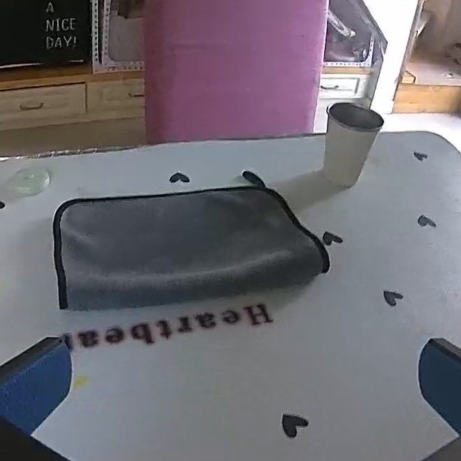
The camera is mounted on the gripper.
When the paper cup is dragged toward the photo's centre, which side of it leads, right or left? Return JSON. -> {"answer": "left"}
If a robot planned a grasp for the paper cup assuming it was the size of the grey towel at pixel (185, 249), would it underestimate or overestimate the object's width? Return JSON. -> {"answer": "overestimate"}
